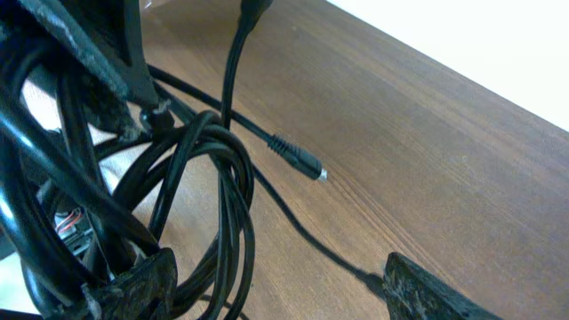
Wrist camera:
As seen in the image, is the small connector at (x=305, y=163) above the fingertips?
Yes.
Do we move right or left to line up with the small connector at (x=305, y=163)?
Relative to my fingers, the small connector at (x=305, y=163) is on my right.
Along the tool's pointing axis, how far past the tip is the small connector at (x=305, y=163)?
The approach-axis offset between the TCP and the small connector at (x=305, y=163) is 101 millimetres.
